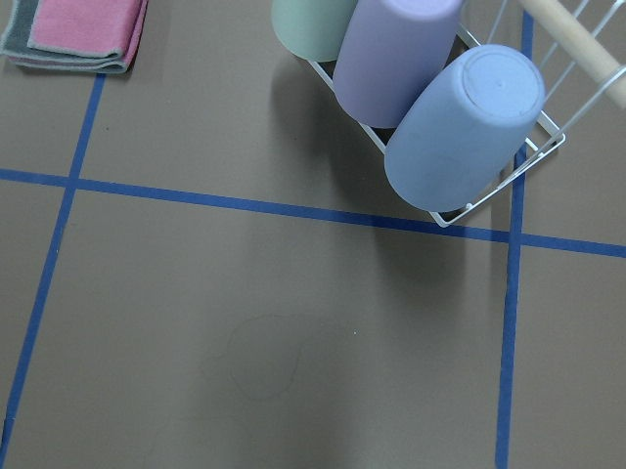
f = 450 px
[request] distance from camera to the spot at x=447, y=407? No need to be exact.
[reply] Roughly 365 mm.
[request] Estimate how far the spot at x=277, y=134 lies from the spot at x=618, y=44 in the physical scene. No need to be exact.
[reply] They're about 332 mm apart.
[request] I'd like the distance from the camera to the spot at x=204, y=113. No need to be exact.
[reply] About 429 mm.
[request] What's the distance from my viewpoint to the spot at x=618, y=44? No need to be exact.
[reply] Roughly 421 mm.
[request] At what distance from the camera does the spot at x=110, y=140 appear? No need to be exact.
[reply] I'd say 428 mm.
